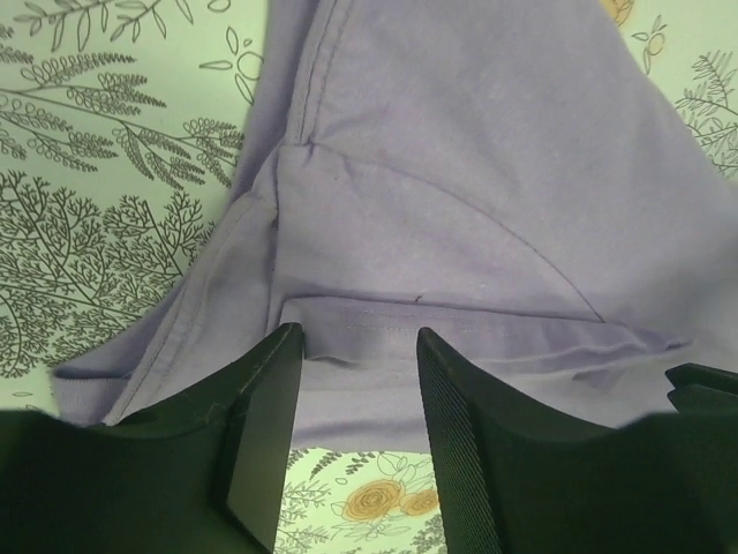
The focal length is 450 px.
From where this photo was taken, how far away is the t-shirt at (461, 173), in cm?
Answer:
Its depth is about 16.9 centimeters.
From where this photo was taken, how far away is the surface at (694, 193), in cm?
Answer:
Its depth is about 20.4 centimeters.
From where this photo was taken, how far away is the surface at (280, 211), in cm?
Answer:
Its depth is about 15.2 centimeters.
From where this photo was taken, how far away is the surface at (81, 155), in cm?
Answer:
Its depth is about 13.5 centimeters.
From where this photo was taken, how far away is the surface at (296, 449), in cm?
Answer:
Its depth is about 23.4 centimeters.
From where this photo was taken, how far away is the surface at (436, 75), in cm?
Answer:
Its depth is about 14.7 centimeters.
